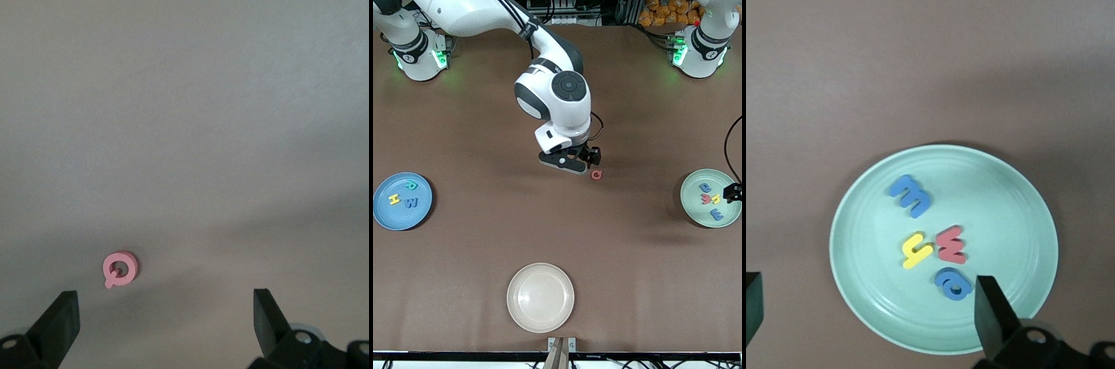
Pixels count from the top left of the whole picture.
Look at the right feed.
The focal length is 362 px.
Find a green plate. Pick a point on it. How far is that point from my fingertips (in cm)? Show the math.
Where the fingertips would meet: pixel (870, 293), depth ≈ 16.4 cm
Green plate: pixel (1001, 209), depth ≈ 32.5 cm
Forward = object depth - fingertip depth = 32.5 - 16.4 = 16.1 cm
Right of the fingertips ≈ 10.9 cm
Down from the fingertips ≈ -1.5 cm
Total distance = √(forward² + right² + down²) = √(16.1² + 10.9² + (-1.5)²) = 19.5 cm
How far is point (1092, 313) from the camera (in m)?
0.339
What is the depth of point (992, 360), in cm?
8.8
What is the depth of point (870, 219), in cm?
34.1
